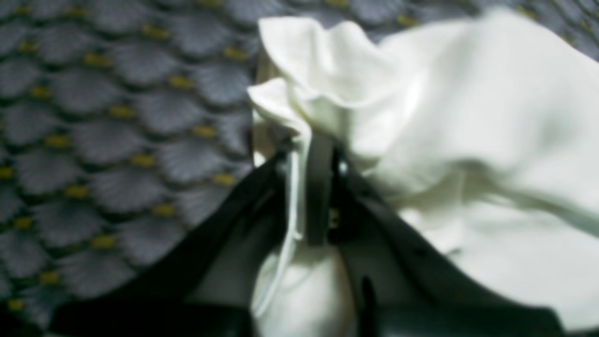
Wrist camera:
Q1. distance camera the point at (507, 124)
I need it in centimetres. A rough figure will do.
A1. 12 centimetres, roughly.

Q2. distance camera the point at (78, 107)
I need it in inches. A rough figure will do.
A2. The camera is 5 inches from the point at (78, 107).

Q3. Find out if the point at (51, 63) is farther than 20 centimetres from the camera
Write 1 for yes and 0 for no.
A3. 0

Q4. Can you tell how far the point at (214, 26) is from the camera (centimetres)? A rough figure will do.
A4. About 12 centimetres.

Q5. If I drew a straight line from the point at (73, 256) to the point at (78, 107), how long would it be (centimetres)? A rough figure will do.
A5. roughly 7 centimetres

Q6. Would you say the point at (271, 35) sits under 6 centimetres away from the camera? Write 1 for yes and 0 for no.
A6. 0

